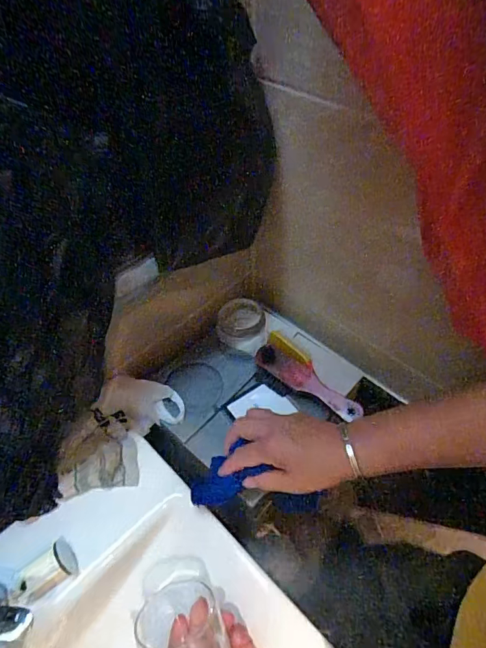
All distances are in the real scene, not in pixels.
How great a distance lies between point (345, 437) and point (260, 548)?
270 millimetres

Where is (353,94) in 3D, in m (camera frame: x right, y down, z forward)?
(0.095, -0.197, 0.355)

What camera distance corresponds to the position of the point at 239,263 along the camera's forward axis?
56.6cm

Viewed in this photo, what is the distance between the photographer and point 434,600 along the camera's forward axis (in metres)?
0.52

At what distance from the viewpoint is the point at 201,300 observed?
59.7cm

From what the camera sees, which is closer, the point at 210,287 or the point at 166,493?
the point at 166,493

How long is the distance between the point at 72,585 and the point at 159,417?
203mm

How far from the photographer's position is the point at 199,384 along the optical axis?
0.59m

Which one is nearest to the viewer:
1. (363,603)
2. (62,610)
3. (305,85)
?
(305,85)

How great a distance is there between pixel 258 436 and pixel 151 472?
16.3 centimetres

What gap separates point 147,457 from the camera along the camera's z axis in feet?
1.73

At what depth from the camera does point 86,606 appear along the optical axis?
463 mm

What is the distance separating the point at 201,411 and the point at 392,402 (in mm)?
271

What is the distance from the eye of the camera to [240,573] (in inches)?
17.91

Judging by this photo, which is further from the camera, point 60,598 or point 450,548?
point 450,548

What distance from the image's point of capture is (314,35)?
277 millimetres

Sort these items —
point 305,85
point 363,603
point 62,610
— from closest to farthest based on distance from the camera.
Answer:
point 305,85, point 62,610, point 363,603

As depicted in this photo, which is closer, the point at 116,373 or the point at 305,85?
the point at 305,85

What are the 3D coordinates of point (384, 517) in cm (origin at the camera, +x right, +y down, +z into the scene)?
(20.4, 27.7, 59.4)

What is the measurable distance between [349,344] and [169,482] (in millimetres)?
331

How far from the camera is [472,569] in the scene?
53.7cm

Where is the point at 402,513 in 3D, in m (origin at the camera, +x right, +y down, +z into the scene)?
(0.233, 0.278, 0.605)

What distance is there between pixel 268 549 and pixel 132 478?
0.22 m
